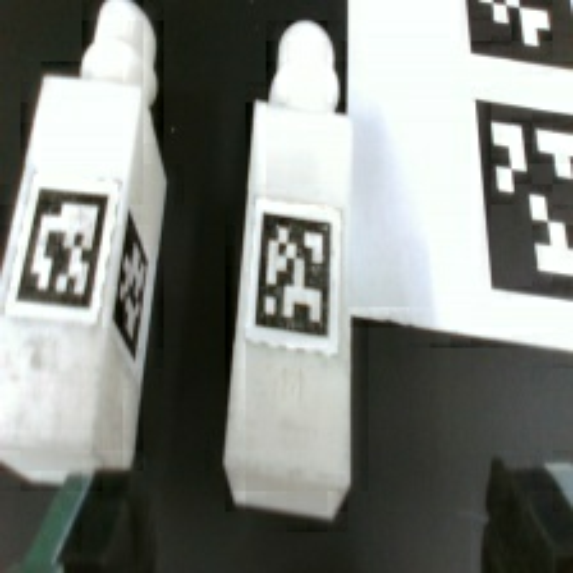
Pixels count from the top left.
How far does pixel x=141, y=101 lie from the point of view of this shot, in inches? Somewhere near 4.9 inches.
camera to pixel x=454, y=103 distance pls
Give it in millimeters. Approximately 165 millimeters.
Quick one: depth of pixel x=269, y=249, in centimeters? Maybe 11.2 centimeters.
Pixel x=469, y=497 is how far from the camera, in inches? The camera is 4.9 inches from pixel x=469, y=497.
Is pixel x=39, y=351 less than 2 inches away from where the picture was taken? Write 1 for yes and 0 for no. 0
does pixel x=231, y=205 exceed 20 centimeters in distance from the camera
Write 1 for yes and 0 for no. 0
